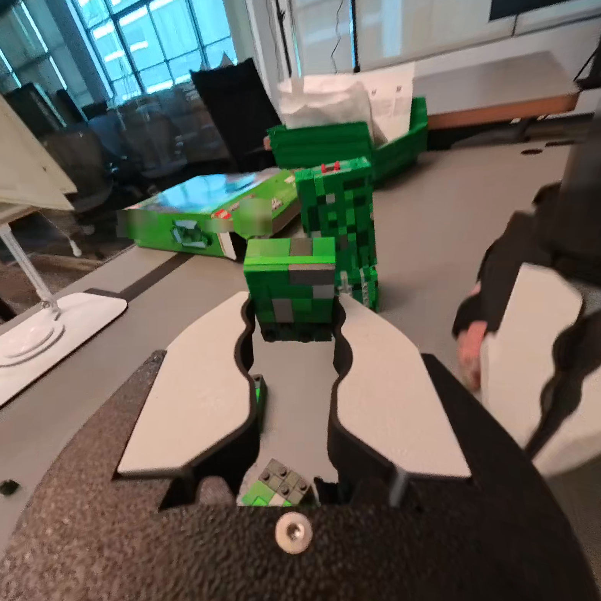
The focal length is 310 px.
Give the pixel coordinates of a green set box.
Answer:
(202, 221)

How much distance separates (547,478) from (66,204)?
1.838 ft

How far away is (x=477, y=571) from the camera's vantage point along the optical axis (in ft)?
0.14

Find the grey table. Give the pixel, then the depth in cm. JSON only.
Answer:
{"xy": [439, 230], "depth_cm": 46.1}

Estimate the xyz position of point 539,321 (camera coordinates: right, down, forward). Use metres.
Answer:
(0.106, 0.010, 0.141)

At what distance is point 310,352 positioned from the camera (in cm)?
30.4

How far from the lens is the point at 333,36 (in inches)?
145.82

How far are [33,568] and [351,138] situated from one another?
0.67 meters

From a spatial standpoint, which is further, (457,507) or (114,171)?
(114,171)

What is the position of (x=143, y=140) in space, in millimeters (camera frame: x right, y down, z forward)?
(-1681, -1673, 3336)

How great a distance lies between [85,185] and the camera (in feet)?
9.00

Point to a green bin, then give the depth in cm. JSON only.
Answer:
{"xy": [321, 142], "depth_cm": 65.7}

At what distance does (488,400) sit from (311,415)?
14.0cm

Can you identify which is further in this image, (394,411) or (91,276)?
(91,276)

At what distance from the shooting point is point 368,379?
0.08m

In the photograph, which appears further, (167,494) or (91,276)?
(91,276)

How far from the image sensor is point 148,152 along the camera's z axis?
335.5 centimetres

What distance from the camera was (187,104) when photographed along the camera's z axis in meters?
3.74

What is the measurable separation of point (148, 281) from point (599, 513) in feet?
1.82

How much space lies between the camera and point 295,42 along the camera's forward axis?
3.89 metres
